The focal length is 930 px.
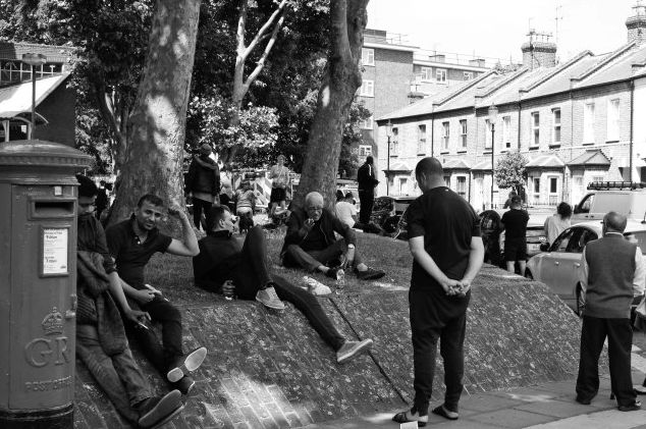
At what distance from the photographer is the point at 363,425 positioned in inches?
285

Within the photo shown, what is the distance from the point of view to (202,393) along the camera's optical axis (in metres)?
6.96

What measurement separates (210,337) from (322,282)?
2751mm

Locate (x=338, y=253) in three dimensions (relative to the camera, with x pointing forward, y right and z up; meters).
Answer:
(10.76, 0.18, -0.45)

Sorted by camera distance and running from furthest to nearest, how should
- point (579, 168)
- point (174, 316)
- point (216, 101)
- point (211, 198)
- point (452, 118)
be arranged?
point (452, 118)
point (579, 168)
point (216, 101)
point (211, 198)
point (174, 316)

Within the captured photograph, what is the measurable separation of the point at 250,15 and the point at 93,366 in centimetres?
2446

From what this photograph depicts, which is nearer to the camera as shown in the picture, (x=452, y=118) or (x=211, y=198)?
(x=211, y=198)

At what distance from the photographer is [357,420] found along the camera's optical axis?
7.44 m

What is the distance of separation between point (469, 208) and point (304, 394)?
199 cm

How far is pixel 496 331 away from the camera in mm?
9664

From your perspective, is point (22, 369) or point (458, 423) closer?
point (22, 369)

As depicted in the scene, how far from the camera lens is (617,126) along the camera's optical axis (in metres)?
42.0

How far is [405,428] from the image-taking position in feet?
22.7

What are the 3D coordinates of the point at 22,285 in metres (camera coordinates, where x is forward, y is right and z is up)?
(5.32, -1.72, -0.41)

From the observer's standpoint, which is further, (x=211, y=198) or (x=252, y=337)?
(x=211, y=198)

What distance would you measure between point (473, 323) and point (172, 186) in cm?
408

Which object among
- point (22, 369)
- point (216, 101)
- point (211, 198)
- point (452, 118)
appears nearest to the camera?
point (22, 369)

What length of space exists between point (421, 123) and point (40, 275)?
54069 millimetres

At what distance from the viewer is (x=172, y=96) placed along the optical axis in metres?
11.4

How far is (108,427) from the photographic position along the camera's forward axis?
624cm

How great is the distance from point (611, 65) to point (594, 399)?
3911 cm

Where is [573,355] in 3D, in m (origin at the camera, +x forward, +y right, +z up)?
(10.02, 2.69, -1.51)

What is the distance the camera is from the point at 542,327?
10188mm
